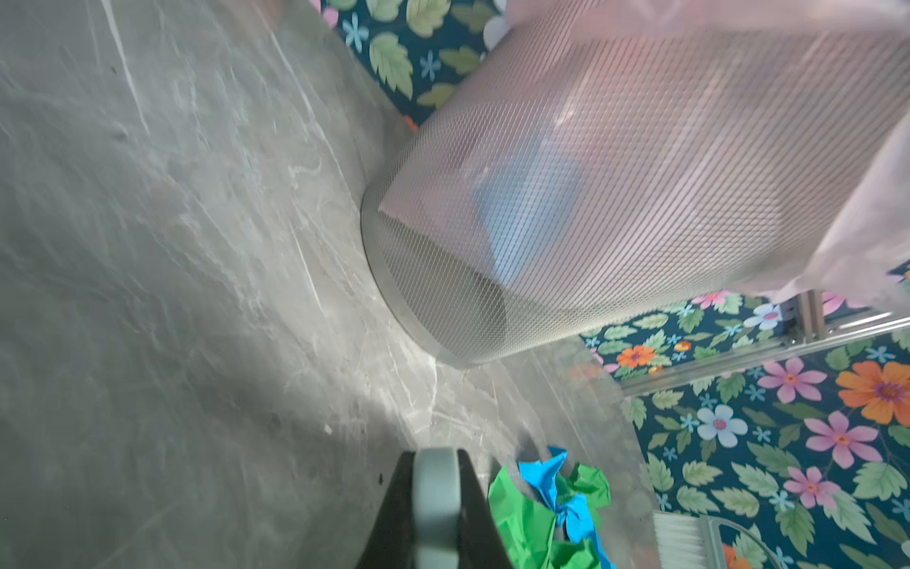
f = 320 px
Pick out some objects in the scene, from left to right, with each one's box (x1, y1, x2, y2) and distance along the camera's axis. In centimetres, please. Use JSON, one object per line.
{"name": "mesh trash can", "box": [362, 9, 910, 367], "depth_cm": 18.1}
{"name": "green crumpled wrapper", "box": [488, 464, 611, 569], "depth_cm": 27.5}
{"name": "blue crumpled wrapper", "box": [519, 447, 616, 569], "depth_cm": 30.7}
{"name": "white brush", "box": [654, 512, 782, 569], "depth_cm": 29.7}

